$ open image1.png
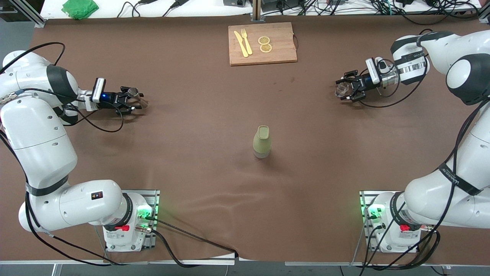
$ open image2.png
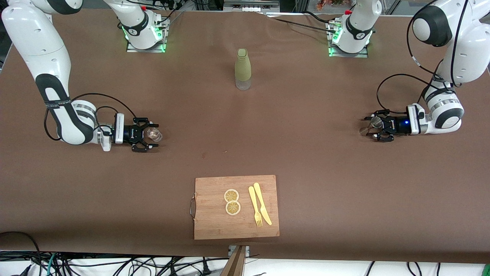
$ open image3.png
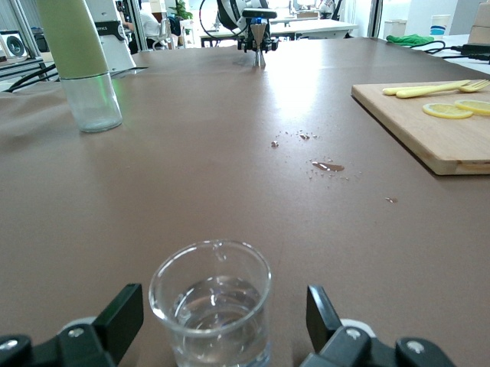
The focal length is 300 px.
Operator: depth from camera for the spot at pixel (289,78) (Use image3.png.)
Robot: 72.3 cm
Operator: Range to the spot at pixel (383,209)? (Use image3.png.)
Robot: 24.9 cm
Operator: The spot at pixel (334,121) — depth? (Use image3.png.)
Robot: 44.0 cm
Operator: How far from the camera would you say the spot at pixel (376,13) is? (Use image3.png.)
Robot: 135.9 cm
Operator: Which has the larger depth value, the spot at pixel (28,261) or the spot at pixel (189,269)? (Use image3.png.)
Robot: the spot at pixel (28,261)
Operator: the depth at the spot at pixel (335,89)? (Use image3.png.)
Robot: 60.7 cm
